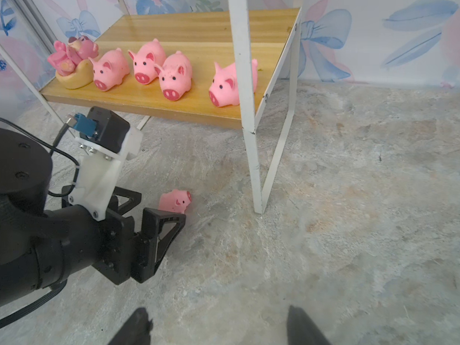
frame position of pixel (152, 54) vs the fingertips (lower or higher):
Higher
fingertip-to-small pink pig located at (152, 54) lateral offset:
Left: 7.6 centimeters
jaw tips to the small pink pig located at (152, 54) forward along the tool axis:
22.9 centimeters
